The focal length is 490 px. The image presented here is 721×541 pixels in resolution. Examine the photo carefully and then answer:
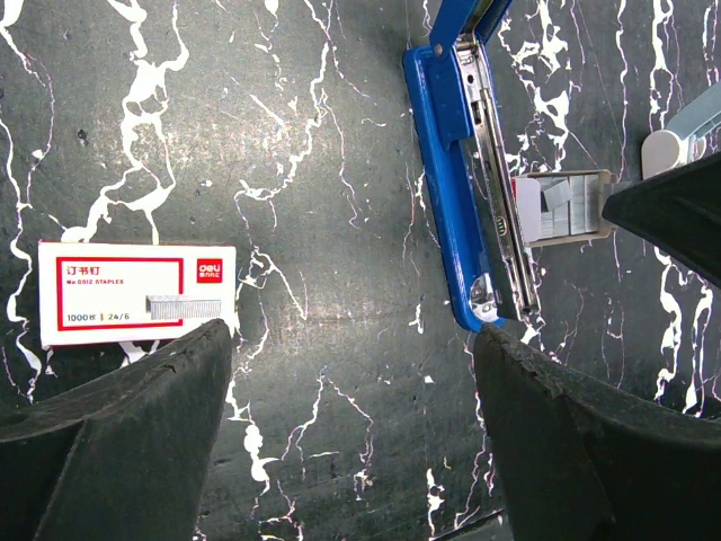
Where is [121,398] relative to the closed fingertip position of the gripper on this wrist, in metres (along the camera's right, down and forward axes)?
(-0.040, 0.004, -0.063)

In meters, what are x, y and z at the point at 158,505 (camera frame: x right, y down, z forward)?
(-0.040, 0.047, 0.095)

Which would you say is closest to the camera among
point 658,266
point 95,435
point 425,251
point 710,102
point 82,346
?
point 95,435

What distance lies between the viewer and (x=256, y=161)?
0.21 meters

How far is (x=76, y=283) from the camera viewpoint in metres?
0.17

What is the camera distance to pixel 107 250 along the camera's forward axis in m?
0.18

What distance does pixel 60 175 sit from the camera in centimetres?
18.0

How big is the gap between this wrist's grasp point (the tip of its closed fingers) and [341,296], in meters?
0.09

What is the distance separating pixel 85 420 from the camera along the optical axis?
74 mm

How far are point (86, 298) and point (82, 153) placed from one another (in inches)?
2.17

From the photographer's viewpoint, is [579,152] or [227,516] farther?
[579,152]

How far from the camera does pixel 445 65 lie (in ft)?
0.73

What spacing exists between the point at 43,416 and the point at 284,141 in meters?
0.16

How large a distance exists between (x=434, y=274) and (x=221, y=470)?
0.14 metres

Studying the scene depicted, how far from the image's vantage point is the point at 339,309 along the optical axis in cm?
23.7

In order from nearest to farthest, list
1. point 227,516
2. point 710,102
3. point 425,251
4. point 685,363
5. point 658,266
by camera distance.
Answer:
point 227,516 < point 425,251 < point 710,102 < point 658,266 < point 685,363

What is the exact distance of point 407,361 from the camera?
0.26 metres

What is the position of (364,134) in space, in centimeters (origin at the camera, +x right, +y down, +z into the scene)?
(0.2, -6.5, 23.3)

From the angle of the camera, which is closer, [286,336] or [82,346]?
[82,346]

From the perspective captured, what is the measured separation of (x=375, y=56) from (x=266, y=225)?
0.10 metres

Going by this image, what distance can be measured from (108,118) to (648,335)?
14.09 inches

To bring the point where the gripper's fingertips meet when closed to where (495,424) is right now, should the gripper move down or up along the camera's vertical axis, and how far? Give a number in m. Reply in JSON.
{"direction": "down", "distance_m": 0.021}

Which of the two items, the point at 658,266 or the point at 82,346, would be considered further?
the point at 658,266

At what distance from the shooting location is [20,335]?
0.589 ft

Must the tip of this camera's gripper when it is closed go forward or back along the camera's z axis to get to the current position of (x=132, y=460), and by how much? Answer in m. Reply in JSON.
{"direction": "back", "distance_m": 0.065}

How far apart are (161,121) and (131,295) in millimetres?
71

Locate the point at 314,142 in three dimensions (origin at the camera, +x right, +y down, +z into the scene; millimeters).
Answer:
(-21, -58, 223)
